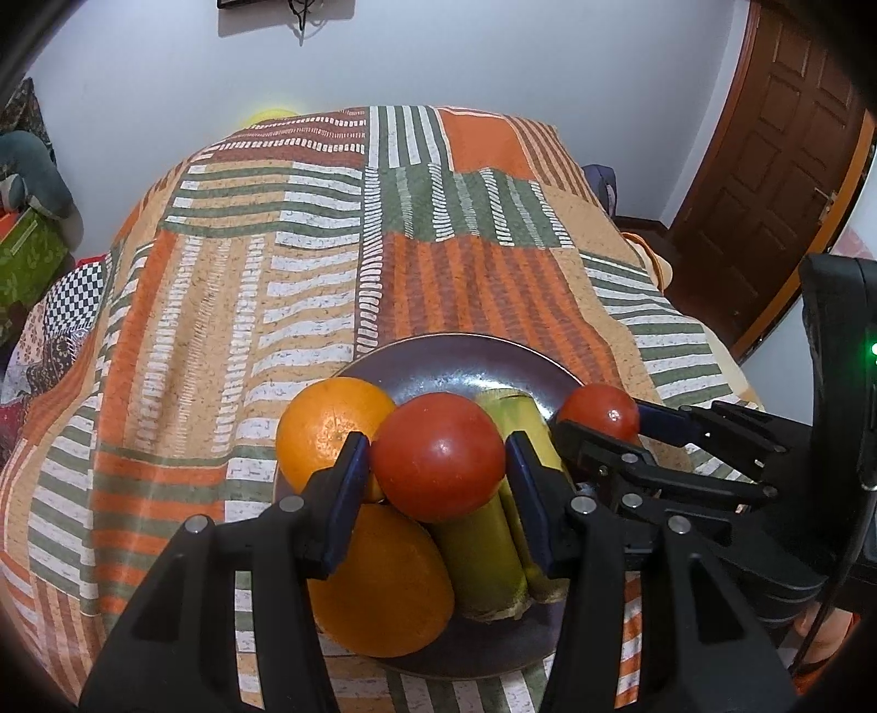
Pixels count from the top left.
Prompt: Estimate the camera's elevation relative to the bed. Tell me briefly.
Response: The lens's height over the bed is 172 millimetres.

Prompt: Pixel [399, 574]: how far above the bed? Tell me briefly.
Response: Pixel [399, 574] is 51 millimetres above the bed.

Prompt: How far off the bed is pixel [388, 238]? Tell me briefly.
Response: Measured up from the bed, pixel [388, 238] is at 15 millimetres.

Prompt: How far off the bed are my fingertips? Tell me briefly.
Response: The tool tip's height over the bed is 48 millimetres.

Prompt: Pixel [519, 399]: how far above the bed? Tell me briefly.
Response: Pixel [519, 399] is 30 millimetres above the bed.

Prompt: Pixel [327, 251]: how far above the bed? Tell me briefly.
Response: Measured up from the bed, pixel [327, 251] is at 0 millimetres.

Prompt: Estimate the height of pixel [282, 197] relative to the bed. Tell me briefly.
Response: Measured up from the bed, pixel [282, 197] is at 31 millimetres.

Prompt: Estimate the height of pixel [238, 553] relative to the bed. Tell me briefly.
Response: Measured up from the bed, pixel [238, 553] is at 95 millimetres.

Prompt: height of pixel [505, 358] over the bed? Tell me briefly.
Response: Pixel [505, 358] is 16 millimetres above the bed.

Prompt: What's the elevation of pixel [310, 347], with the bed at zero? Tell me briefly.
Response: Measured up from the bed, pixel [310, 347] is at 0 millimetres.

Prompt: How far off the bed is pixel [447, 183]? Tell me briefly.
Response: Relative to the bed, the height of pixel [447, 183] is 22 millimetres.

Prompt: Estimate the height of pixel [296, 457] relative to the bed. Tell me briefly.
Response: Pixel [296, 457] is 36 millimetres above the bed.

